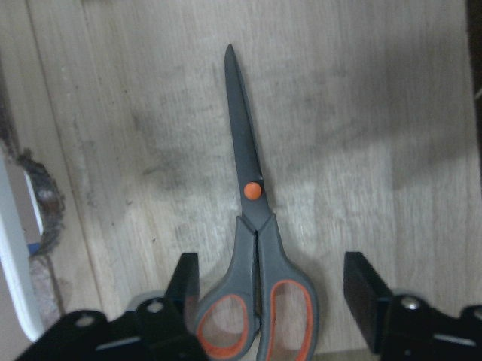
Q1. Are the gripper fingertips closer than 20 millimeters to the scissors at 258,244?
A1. no

